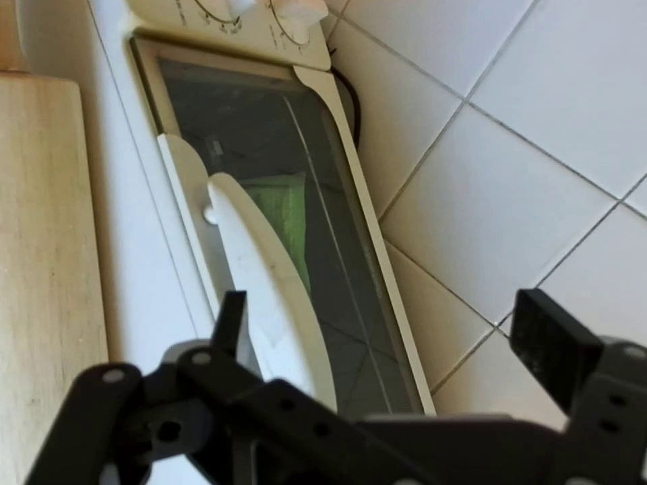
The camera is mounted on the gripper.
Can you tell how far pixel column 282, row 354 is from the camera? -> around 18.9 cm
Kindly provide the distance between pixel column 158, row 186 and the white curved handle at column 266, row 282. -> around 6.3 cm
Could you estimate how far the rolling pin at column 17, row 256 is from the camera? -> around 18.1 cm
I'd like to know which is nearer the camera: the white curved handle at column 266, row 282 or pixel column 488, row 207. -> the white curved handle at column 266, row 282
